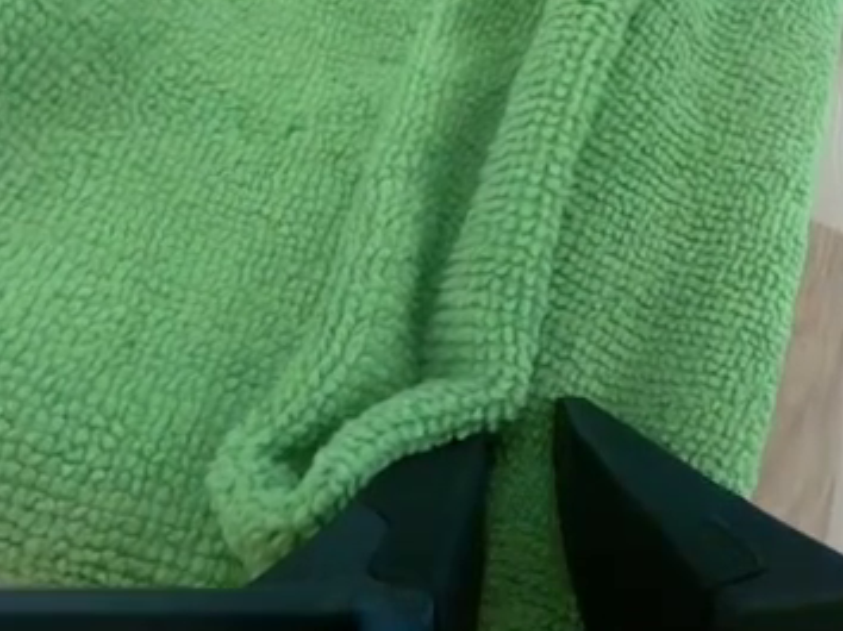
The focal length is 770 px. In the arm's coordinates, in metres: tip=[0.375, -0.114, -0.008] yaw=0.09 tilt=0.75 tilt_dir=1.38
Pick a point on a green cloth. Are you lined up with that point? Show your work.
Green cloth: at (267, 163)
Spot straight below the gripper: (510, 435)
Gap right in the picture ≈ -0.037 m
Gap up in the picture ≈ 0.044 m
Picture right, in the arm's axes = (cos(yaw), sin(yaw)) = (cos(0.09), sin(0.09)) = (0.996, 0.090)
Picture up, in the arm's axes = (-sin(yaw), cos(yaw)) = (-0.090, 0.996)
Move = gap right * picture right + gap up * picture up = -0.037 * (0.996, 0.090) + 0.044 * (-0.090, 0.996) = (-0.041, 0.040) m
New position = tip + move = (0.375, -0.114) + (-0.041, 0.040) = (0.334, -0.074) m
Distance to move = sqrt((-0.041)^2 + 0.040^2) = 0.057 m
Lined up (within 0.02 m)? 0.057 >= 0.02, so no
